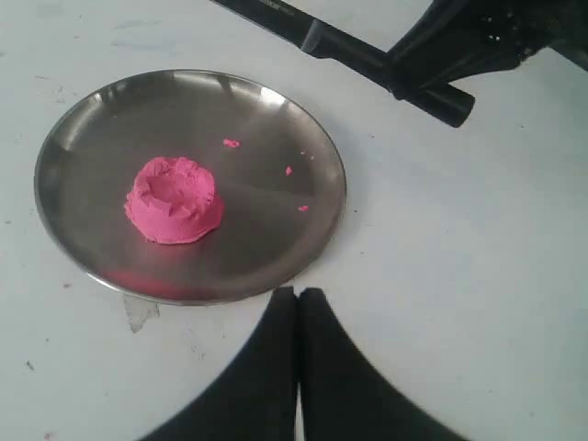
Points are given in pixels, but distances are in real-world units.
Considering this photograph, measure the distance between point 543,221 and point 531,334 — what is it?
133 mm

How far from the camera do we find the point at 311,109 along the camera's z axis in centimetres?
49.7

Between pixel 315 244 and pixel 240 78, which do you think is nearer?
pixel 315 244

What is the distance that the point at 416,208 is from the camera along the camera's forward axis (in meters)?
0.435

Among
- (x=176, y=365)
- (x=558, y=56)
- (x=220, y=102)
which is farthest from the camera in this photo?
(x=558, y=56)

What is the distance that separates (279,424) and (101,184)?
362mm

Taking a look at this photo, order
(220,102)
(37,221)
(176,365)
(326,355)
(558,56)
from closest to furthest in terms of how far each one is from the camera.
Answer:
(326,355) → (176,365) → (37,221) → (220,102) → (558,56)

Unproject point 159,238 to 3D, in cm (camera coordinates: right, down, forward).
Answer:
(-10.5, 3.0, 35.5)

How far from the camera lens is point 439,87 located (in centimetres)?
27.8

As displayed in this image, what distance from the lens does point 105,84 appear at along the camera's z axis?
460 millimetres

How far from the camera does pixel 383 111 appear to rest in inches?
20.41

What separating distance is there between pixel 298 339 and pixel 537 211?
0.444 metres

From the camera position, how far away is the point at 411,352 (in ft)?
1.126

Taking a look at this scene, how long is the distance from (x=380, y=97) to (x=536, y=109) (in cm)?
20.8

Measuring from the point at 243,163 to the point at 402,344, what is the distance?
21.1 centimetres

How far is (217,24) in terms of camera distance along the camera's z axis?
1.852 ft

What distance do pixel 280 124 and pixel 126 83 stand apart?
15.5cm

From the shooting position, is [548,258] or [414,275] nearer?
[414,275]

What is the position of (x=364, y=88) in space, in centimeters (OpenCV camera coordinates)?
(8.4, -13.3, 53.9)

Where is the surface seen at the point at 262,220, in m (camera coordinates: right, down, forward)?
(-0.027, 0.017, 0.392)

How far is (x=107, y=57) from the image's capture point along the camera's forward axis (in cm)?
48.6

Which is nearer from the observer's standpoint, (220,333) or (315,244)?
(220,333)

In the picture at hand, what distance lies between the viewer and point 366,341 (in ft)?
1.125
